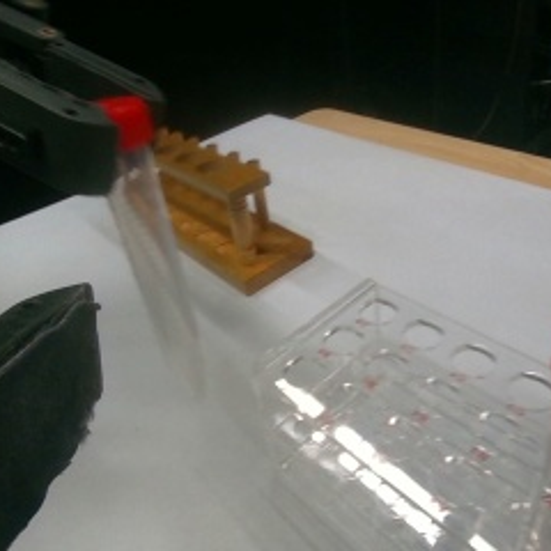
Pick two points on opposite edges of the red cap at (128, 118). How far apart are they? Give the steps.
True size ≈ 1.5 cm
Endpoints: (119, 98), (142, 145)
Size in pixels = √((142 - 119)² + (145 - 98)²) = 52 px
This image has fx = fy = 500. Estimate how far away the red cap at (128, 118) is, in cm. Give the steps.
Distance from the camera = focal length × true size / size in pixels = 500 × 1.5 / 52 = 14.4 cm
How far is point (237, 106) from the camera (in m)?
1.45
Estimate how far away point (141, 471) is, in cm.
25.9
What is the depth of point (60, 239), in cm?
47.7
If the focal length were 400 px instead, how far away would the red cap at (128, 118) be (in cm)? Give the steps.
Distance from the camera = focal length × true size / size in pixels = 400 × 1.5 / 52 = 11.5 cm
